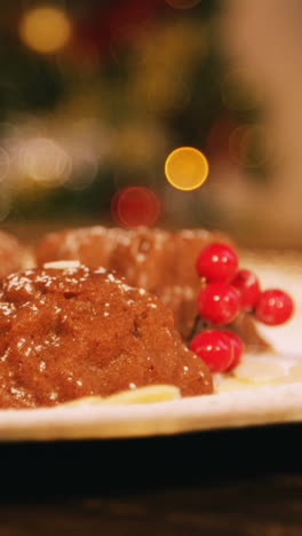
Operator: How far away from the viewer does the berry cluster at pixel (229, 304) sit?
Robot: 26.4 centimetres.
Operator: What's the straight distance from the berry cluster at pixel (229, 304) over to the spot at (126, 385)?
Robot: 4.4 centimetres.
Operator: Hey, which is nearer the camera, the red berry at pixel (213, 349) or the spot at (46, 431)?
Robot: The spot at (46, 431).
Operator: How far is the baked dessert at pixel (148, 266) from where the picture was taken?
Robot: 29.2 centimetres.
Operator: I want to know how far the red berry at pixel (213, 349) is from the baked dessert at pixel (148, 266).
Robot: 4.4 centimetres.
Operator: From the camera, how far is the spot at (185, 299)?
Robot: 29.4 centimetres.
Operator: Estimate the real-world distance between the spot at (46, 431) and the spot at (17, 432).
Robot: 0.6 centimetres.
